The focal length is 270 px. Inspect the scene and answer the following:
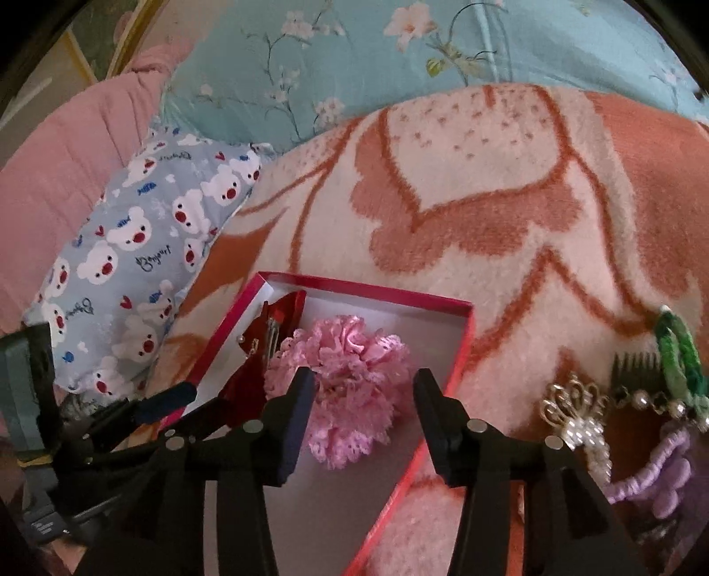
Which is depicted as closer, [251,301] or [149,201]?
[251,301]

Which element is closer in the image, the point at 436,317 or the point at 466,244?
the point at 436,317

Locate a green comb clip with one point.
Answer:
(665, 359)

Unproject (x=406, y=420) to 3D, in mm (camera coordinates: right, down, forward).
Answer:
(26, 65, 141)

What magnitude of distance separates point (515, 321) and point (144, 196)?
48.1 centimetres

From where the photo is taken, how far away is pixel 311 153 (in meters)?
0.35

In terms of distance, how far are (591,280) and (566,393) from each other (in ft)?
0.28

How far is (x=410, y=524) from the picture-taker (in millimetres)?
109

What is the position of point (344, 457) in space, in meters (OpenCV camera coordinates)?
(-0.008, 0.080, 0.127)

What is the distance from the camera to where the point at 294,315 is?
21.2cm

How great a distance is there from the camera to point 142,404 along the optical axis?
0.472 feet

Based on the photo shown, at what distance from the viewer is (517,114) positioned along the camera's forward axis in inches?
7.73

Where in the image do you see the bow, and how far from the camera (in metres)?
[270, 328], 0.213 metres

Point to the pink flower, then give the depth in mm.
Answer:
[350, 386], 135 mm

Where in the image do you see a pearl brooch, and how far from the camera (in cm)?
[576, 417], 10.0 cm

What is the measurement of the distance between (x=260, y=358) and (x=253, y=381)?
21 mm

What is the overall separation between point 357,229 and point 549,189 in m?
0.19

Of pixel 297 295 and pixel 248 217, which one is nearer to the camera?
pixel 297 295

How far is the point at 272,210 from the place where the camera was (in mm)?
355

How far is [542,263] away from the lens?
6.36 inches

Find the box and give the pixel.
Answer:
(448, 368)

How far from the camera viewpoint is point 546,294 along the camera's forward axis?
15.1 centimetres
